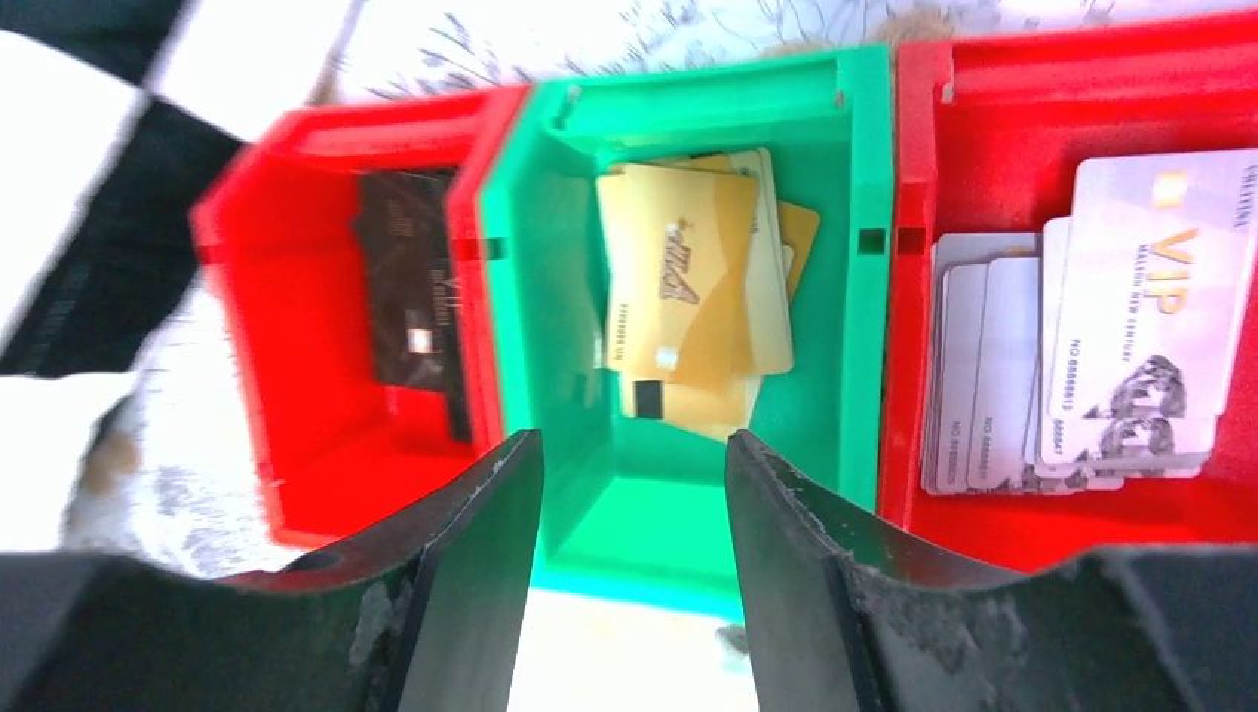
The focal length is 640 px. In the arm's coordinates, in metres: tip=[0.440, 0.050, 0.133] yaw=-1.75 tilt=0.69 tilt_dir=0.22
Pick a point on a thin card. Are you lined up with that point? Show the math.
Thin card: at (1159, 263)
Where the gripper would land if lowered vertically: (725, 339)
Gap right in the picture ≈ 0.140 m
Gap up in the picture ≈ 0.034 m
Picture right, in the arm's axes = (cos(yaw), sin(yaw)) = (cos(-1.75), sin(-1.75)) = (-0.178, -0.984)
Picture up, in the arm's axes = (-sin(yaw), cos(yaw)) = (0.984, -0.178)
Move = gap right · picture right + gap up · picture up = 0.140 · (-0.178, -0.984) + 0.034 · (0.984, -0.178) = (0.009, -0.144) m
New position = tip + move = (0.440, 0.050) + (0.009, -0.144) = (0.449, -0.094) m
Length of the move = √(0.009² + (-0.144)²) = 0.144 m
Lined up (within 0.02 m)? 0.144 ≥ 0.02, so no
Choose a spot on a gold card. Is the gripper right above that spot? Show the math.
Gold card: at (678, 211)
Where the gripper would land if lowered vertically: (725, 339)
Gap right in the picture ≈ -0.020 m
Gap up in the picture ≈ 0.050 m
Picture right, in the arm's axes = (cos(yaw), sin(yaw)) = (cos(-1.75), sin(-1.75)) = (-0.178, -0.984)
Picture up, in the arm's axes = (-sin(yaw), cos(yaw)) = (0.984, -0.178)
Move = gap right · picture right + gap up · picture up = -0.020 · (-0.178, -0.984) + 0.050 · (0.984, -0.178) = (0.053, 0.011) m
New position = tip + move = (0.440, 0.050) + (0.053, 0.011) = (0.493, 0.061) m
Length of the move = √(0.053² + 0.011²) = 0.054 m
Lined up (within 0.02 m)? 0.054 ≥ 0.02, so no
